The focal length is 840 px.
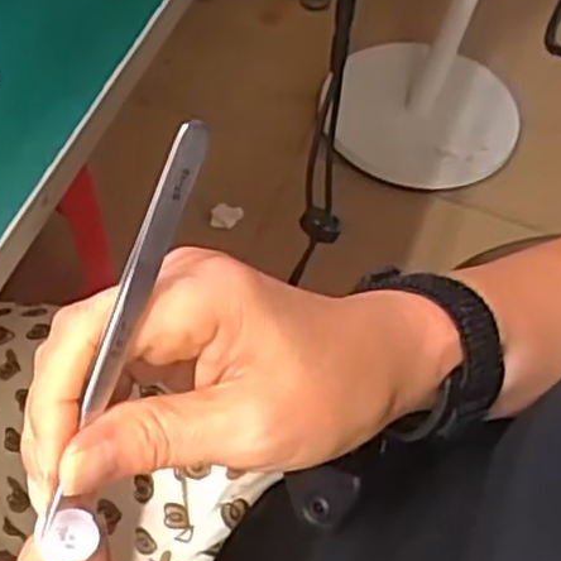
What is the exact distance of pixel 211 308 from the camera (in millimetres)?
238

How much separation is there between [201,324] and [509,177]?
1.13 m

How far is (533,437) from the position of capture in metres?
0.30

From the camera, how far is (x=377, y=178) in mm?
1185

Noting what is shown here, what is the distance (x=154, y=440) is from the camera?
23.7cm

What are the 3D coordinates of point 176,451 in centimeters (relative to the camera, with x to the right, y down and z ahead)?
(-3.0, 5.0, 24.0)

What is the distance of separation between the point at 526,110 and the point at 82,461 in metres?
1.25

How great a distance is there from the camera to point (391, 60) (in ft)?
4.13

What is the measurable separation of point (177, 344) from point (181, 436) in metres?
0.03

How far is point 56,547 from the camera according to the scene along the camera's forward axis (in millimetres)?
246

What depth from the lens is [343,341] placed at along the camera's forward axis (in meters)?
0.26

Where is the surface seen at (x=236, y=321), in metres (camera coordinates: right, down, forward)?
(-0.013, 0.012, 0.240)

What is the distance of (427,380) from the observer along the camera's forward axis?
0.29 metres

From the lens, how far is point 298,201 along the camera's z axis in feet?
4.55

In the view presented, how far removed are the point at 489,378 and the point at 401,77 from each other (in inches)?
39.41

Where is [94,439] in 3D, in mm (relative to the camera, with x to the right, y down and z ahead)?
(-53, 45, 231)
